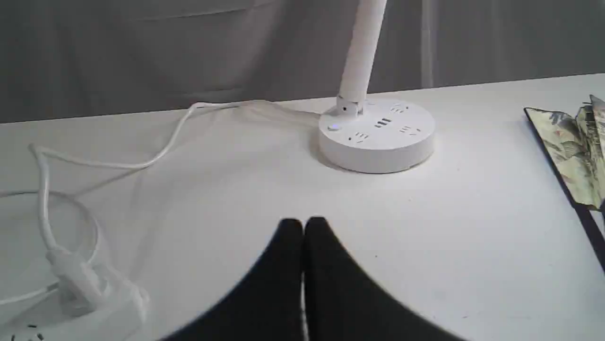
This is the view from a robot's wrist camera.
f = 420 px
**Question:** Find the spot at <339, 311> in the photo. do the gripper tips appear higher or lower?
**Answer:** The gripper tips are higher in the photo.

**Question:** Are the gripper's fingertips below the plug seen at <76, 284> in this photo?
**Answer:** No.

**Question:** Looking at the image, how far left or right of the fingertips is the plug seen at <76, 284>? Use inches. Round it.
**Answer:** Looks like 6 in left.

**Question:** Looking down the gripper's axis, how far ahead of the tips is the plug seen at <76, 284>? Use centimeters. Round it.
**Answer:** That'd be 16 cm.

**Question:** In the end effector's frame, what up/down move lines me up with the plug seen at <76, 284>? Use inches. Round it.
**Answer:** The gripper should go 5 in down.

